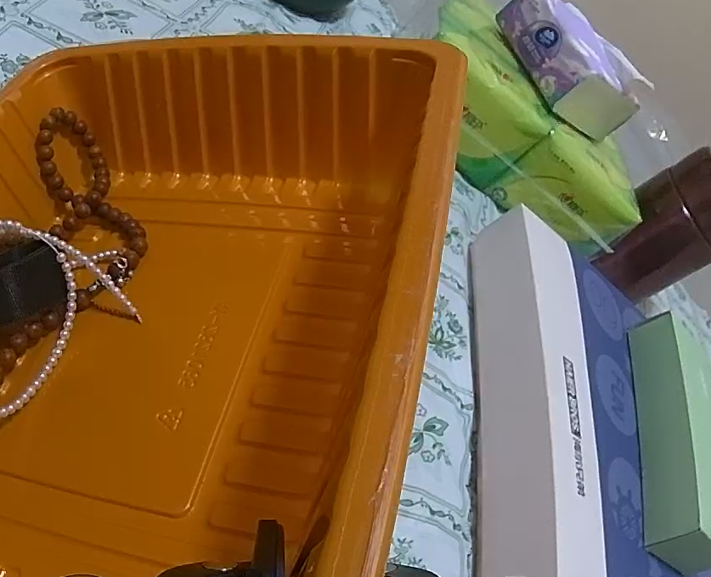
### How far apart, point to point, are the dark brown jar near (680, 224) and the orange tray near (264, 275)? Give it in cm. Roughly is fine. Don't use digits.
Fifty-one centimetres.

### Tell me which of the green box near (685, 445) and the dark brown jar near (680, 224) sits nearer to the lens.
The green box.

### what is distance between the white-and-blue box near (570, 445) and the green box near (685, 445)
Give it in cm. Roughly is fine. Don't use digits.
Eleven centimetres.

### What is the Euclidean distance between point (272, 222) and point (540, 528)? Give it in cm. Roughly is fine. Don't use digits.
Twenty-one centimetres.

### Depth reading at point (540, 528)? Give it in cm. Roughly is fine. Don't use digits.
Thirty-one centimetres.

